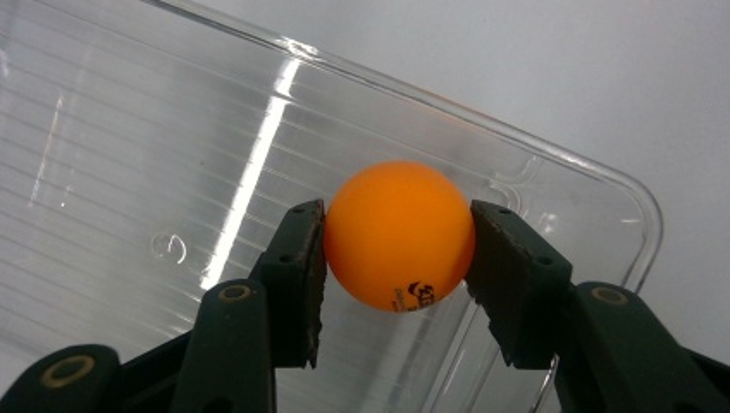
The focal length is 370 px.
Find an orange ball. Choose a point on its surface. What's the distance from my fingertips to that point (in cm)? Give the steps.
Where the fingertips would meet: pixel (398, 228), depth ~ 11.2 cm
Orange ball: pixel (398, 224), depth ~ 7.7 cm
Forward = object depth - fingertip depth = 7.7 - 11.2 = -3.5 cm
Right of the fingertips ~ -0.3 cm
Down from the fingertips ~ -0.3 cm
Distance = sqrt(forward**2 + right**2 + down**2) = sqrt((-3.5)**2 + (-0.3)**2 + (-0.3)**2) = 3.5 cm
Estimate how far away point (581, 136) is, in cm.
14.4
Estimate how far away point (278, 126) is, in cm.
15.5
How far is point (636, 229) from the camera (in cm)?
14.4
